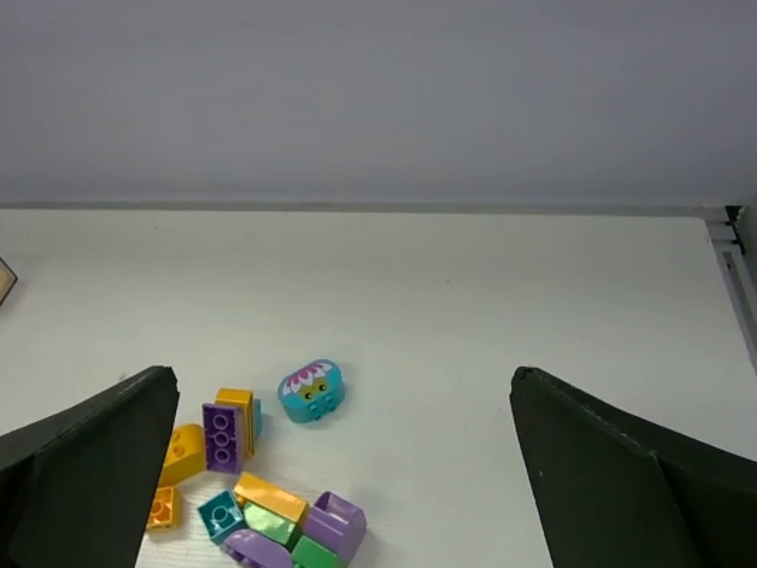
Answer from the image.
Of the small green brick at (318, 564) and the small teal square at (220, 514), the one sitting further away is the small teal square.
The physical width of the small teal square at (220, 514) comes out to 0.031 meters.
The segment joining the purple brick at (223, 422) and the small teal square at (220, 514) has a length of 0.077 meters.
